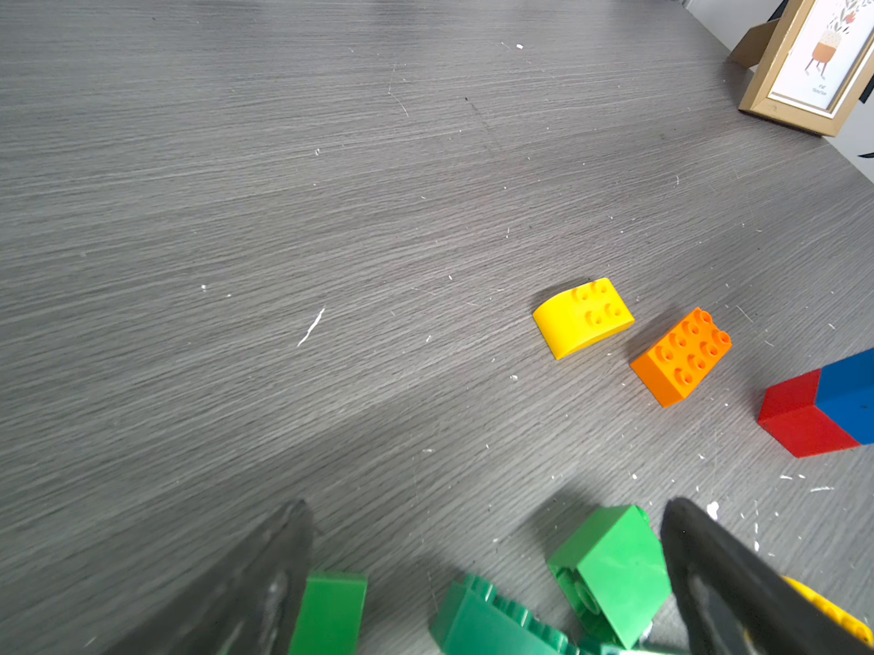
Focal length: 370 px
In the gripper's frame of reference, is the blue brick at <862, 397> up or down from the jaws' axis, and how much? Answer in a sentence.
The TCP, moving up or down in the gripper frame to center on the blue brick at <862, 397>, needs to go 36 millimeters down.
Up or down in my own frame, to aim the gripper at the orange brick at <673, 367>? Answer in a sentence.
To aim directly at the orange brick at <673, 367>, the end effector must shift, in its own frame, down.
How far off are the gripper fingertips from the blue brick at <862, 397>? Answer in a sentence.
The Euclidean distance from the gripper fingertips to the blue brick at <862, 397> is 226 millimeters.
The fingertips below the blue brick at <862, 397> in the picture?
Yes.
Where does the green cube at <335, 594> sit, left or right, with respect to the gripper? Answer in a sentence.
To line up with the green cube at <335, 594>, the gripper must shift left.
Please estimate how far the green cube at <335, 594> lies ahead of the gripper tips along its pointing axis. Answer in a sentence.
The forward distance from the fingertips along the gripper's pointing direction to the green cube at <335, 594> is 7 millimeters.
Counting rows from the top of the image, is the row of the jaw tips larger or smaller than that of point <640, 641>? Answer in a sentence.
The row number is smaller for the jaw tips.
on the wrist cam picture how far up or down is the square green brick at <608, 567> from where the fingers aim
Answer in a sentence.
Aligning the fingers with the square green brick at <608, 567>, as seen in the wrist camera, takes a vertical move of 64 millimeters down.
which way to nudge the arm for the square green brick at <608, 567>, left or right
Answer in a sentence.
To reach the square green brick at <608, 567>, the hand has to go right.
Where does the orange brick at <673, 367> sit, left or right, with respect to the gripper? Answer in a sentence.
Horizontally, the orange brick at <673, 367> is offset from the gripper to the right.
